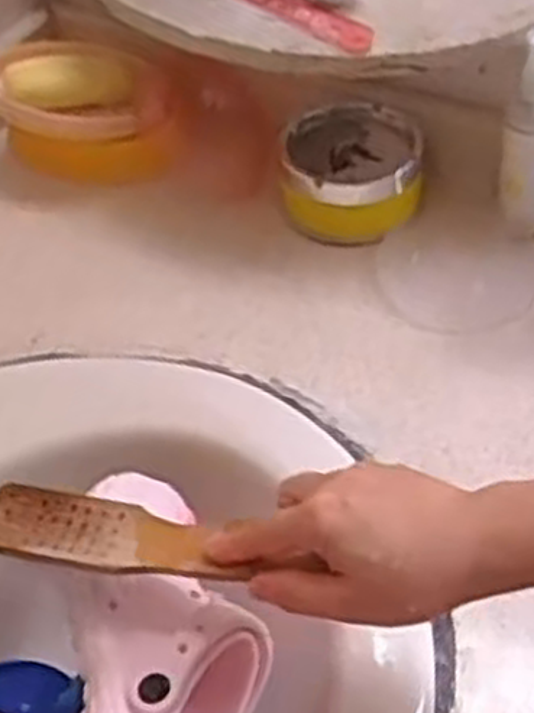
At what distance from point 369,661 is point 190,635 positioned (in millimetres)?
102

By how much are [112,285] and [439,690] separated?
1.215ft

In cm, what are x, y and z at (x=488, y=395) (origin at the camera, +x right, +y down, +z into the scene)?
(13.9, 2.5, 68.4)

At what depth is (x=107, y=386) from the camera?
0.701 metres

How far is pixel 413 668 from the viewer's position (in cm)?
55.7

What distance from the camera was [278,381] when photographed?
70.4 cm

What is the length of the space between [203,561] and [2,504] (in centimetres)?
11.2

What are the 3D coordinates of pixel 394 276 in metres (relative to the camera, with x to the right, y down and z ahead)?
(0.089, -0.054, 0.768)

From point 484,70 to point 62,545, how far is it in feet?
1.462

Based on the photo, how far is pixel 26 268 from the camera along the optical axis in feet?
2.655

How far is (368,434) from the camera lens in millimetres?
669

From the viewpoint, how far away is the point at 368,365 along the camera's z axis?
2.321 feet

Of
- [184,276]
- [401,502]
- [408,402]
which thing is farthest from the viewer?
[184,276]

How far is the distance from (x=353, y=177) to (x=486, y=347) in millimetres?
156

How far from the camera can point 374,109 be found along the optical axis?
81.5cm

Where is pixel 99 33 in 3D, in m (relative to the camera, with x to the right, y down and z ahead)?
(-0.130, -0.251, 0.910)

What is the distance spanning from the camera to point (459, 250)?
2.566ft

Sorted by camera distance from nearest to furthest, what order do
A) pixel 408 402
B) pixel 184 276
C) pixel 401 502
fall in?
1. pixel 401 502
2. pixel 408 402
3. pixel 184 276

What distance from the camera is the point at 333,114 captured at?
823 millimetres

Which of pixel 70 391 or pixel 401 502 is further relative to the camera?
pixel 70 391

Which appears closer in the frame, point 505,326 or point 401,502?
point 401,502

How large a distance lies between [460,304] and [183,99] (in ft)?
0.876
